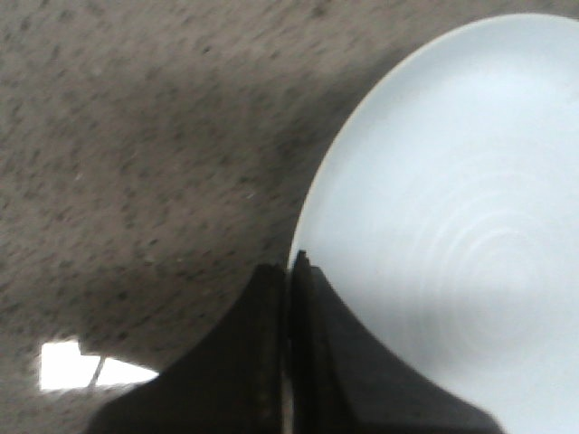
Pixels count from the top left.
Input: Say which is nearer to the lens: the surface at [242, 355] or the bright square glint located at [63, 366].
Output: The surface at [242, 355].
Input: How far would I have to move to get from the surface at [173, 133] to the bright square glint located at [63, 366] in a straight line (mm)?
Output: 84 millimeters.
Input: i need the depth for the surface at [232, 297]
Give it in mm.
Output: 154 millimeters.
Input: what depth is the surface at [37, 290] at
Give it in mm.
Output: 145 millimeters.
